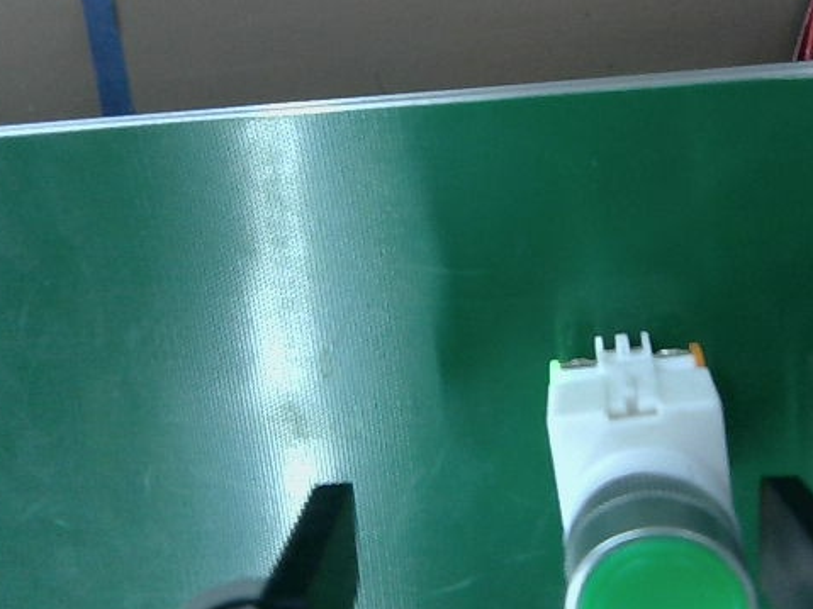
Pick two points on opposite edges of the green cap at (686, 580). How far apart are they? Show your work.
Actual size ≈ 2.6 cm
Edges: (586, 580), (744, 580)
Size in pixels = 744 - 586 = 158 px
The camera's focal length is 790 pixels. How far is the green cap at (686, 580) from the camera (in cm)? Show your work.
Depth = focal length · actual size / size in pixels = 790 · 2.6 / 158 = 13.0 cm
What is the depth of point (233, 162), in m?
0.17
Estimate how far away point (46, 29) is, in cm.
23.5
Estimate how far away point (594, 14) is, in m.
0.22
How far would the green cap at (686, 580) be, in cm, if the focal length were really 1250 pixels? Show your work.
Depth = focal length · actual size / size in pixels = 1250 · 2.6 / 158 = 20.6 cm
